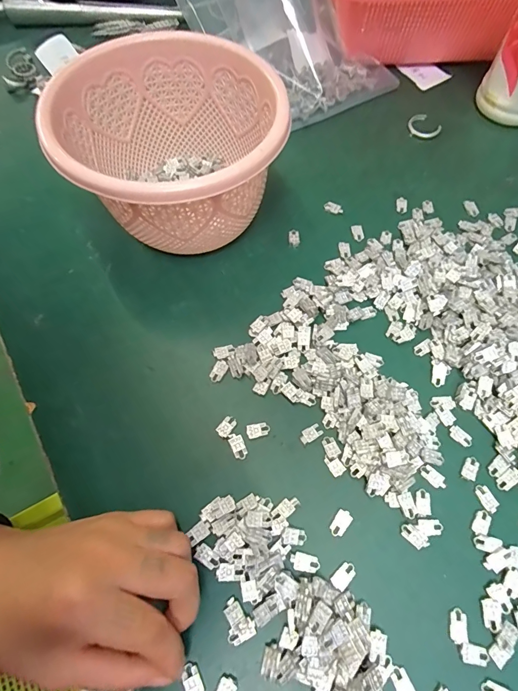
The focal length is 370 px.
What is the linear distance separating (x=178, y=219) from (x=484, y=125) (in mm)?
327

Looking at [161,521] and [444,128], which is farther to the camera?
[444,128]

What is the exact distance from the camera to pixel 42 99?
9.46 inches

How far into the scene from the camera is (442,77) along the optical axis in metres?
0.40

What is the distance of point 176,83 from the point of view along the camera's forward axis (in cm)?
29.5

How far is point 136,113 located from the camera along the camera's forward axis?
300mm

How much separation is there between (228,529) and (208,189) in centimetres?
18.9

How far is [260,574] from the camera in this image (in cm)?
19.1

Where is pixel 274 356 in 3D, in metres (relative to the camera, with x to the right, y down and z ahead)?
(0.011, 0.008, 0.252)

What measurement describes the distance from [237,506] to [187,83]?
0.999 ft

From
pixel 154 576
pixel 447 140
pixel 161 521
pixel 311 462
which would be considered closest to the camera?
pixel 154 576

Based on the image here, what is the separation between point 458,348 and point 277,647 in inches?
8.18

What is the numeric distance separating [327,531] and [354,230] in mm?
226

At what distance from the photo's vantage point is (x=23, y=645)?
152mm

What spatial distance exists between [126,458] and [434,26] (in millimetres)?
478

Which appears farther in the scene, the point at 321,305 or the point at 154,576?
the point at 321,305

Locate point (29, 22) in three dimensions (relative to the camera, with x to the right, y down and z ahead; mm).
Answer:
(-242, -343, 431)

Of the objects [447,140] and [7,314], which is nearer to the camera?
[7,314]

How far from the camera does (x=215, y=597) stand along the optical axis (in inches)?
7.59

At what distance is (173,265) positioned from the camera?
0.29 m

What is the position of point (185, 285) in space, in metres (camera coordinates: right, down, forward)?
(-0.054, -0.044, 0.283)

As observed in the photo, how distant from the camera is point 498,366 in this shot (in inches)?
9.19

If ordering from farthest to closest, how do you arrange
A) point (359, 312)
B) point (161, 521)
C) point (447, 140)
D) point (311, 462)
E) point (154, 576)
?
1. point (447, 140)
2. point (359, 312)
3. point (311, 462)
4. point (161, 521)
5. point (154, 576)
